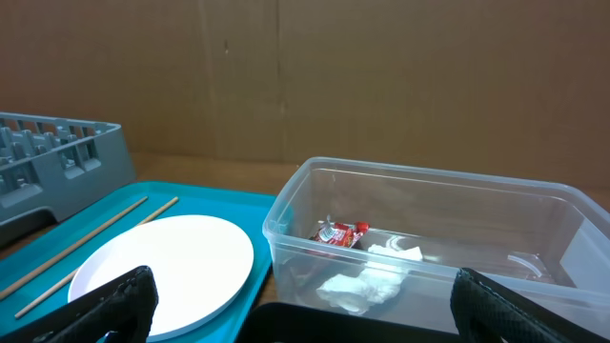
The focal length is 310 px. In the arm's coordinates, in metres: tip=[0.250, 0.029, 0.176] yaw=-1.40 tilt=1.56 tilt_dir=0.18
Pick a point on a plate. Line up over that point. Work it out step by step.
Plate: pixel (195, 251)
Where the gripper would land: below the image
Offset right in the image ~ -0.130 m
Offset up in the image ~ 0.226 m
Image right, in the arm's axes = (cos(yaw), sin(yaw)) = (cos(-1.40), sin(-1.40)) = (0.170, -0.985)
Image up, in the arm's axes = (-sin(yaw), cos(yaw)) = (0.985, 0.170)
Move = offset right * image right + offset up * image up = -0.130 * (0.170, -0.985) + 0.226 * (0.985, 0.170) = (0.201, 0.166) m
New position = tip + move = (0.250, 0.029) + (0.201, 0.166) = (0.451, 0.195) m
Distance to move = sqrt(0.201**2 + 0.166**2) = 0.261 m
Already lined up (within 0.02 m)? 0.261 >= 0.02, so no
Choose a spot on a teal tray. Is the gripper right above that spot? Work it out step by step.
Teal tray: pixel (242, 208)
Where the gripper would land: below the image
Offset right in the image ~ -0.094 m
Offset up in the image ~ 0.337 m
Image right, in the arm's axes = (cos(yaw), sin(yaw)) = (cos(-1.40), sin(-1.40)) = (0.170, -0.985)
Image up, in the arm's axes = (-sin(yaw), cos(yaw)) = (0.985, 0.170)
Move = offset right * image right + offset up * image up = -0.094 * (0.170, -0.985) + 0.337 * (0.985, 0.170) = (0.316, 0.150) m
New position = tip + move = (0.250, 0.029) + (0.316, 0.150) = (0.566, 0.179) m
Distance to move = sqrt(0.316**2 + 0.150**2) = 0.350 m
Lined up (within 0.02 m)? 0.350 >= 0.02, so no
